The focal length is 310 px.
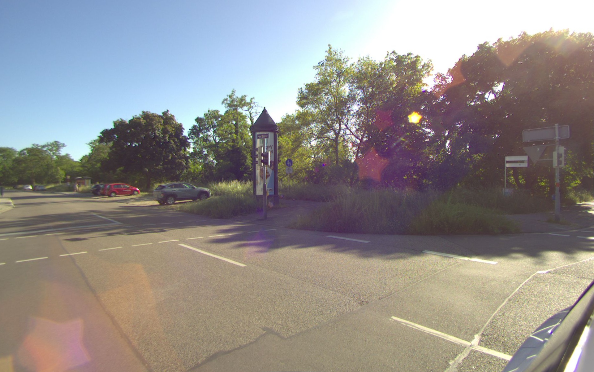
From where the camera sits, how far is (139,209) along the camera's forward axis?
18.5 metres

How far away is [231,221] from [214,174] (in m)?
27.1

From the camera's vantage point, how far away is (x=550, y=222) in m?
11.8

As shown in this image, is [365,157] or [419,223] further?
[365,157]

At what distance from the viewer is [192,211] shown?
55.4 ft

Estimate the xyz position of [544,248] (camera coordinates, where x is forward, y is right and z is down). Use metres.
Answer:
(7.22, 5.90, 1.49)

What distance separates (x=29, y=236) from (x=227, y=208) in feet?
23.5

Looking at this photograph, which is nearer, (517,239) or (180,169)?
(517,239)

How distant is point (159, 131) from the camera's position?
43.1 m

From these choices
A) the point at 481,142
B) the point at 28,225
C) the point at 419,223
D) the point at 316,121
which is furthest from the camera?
the point at 316,121

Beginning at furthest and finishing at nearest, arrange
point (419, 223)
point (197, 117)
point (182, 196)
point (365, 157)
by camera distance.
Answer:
point (197, 117) → point (365, 157) → point (182, 196) → point (419, 223)

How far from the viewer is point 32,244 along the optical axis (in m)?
7.95

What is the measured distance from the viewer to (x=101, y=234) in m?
9.24

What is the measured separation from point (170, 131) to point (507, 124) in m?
40.7

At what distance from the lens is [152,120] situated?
43694 millimetres

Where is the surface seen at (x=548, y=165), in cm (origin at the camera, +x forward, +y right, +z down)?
(2621, 2177, -141)

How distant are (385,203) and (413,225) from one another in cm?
136

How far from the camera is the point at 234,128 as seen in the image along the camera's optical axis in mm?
40283

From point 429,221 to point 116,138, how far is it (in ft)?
148

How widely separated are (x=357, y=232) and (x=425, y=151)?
1592 cm

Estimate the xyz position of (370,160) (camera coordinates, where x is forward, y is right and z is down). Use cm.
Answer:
(2373, 597, -165)

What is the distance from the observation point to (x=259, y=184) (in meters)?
17.2

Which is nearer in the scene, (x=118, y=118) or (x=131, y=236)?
(x=131, y=236)
